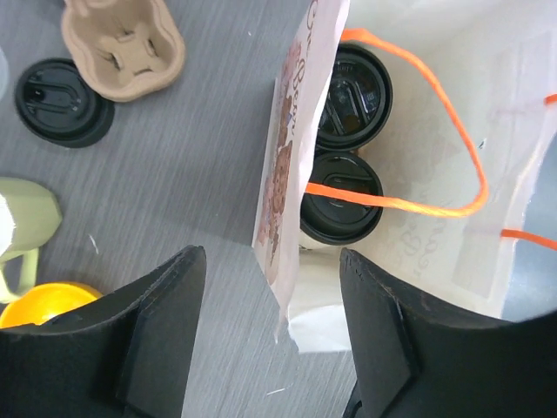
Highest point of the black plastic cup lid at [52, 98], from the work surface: 4.8 centimeters
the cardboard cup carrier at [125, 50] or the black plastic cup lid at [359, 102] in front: the black plastic cup lid
